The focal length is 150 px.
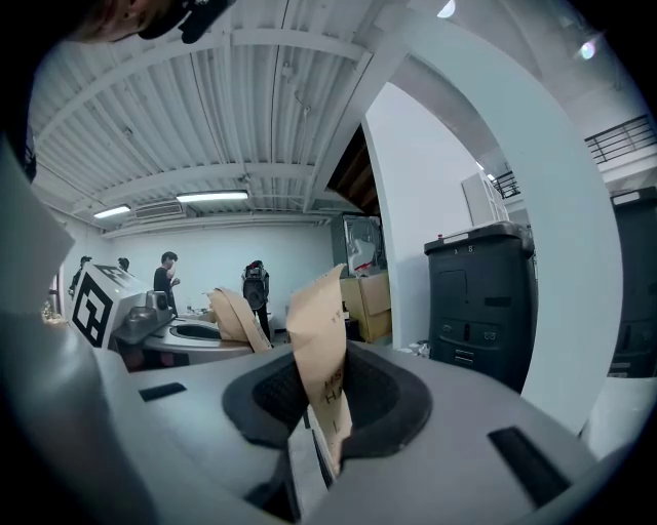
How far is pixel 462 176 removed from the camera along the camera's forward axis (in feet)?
5.09

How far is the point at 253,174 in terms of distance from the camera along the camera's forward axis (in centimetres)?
200.8

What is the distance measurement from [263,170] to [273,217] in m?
1.32

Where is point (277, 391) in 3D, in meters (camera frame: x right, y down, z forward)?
(-0.026, 0.065, 0.064)

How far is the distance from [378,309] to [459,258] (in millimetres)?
599

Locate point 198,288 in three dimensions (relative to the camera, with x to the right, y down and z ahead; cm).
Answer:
(-283.4, 54.5, 275.7)

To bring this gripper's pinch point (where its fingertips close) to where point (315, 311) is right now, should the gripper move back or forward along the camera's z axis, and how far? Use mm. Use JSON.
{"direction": "back", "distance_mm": 29}

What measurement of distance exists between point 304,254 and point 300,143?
2364mm

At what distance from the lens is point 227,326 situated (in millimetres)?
123

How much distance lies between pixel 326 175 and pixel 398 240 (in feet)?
5.58

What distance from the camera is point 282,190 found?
9.088 feet

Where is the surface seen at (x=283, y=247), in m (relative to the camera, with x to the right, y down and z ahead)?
(-1.054, -0.375, 3.517)

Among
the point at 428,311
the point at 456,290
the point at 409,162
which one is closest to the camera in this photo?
the point at 456,290

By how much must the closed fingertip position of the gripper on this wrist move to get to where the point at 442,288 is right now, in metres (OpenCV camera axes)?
(0.628, 0.084, 0.620)

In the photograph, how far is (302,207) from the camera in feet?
11.15

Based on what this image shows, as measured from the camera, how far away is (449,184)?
137.6cm

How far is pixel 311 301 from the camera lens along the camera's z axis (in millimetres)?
79

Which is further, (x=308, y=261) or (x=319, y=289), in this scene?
(x=308, y=261)

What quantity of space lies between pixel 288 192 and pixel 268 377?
3.27m

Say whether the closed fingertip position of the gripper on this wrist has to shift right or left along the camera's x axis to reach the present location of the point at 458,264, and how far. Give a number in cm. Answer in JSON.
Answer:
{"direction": "right", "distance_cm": 65.0}

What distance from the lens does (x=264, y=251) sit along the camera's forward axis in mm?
3366

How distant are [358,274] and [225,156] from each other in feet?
7.87

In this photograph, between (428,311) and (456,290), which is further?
(428,311)

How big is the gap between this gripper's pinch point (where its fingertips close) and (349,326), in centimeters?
104.3

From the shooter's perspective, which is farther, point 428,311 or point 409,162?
point 409,162

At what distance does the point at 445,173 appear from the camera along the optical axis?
1387 mm

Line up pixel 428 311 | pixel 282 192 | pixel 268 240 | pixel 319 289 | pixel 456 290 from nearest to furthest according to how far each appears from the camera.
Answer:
pixel 319 289 → pixel 456 290 → pixel 428 311 → pixel 282 192 → pixel 268 240
